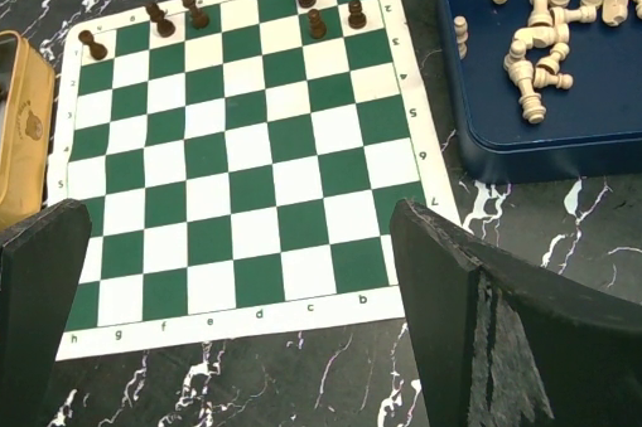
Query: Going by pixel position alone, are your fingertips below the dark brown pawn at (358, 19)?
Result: yes
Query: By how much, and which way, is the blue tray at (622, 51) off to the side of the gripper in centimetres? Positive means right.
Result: +28.1
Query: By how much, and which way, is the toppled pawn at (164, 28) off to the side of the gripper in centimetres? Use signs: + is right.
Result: -8.4
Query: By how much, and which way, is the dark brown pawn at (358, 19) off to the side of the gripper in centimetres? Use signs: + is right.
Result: +9.4
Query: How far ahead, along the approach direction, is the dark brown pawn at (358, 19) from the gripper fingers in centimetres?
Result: 30.7
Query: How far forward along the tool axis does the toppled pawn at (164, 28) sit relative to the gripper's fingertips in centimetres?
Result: 34.7
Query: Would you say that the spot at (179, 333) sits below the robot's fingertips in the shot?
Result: yes
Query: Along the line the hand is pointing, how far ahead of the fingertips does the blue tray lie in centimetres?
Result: 23.2
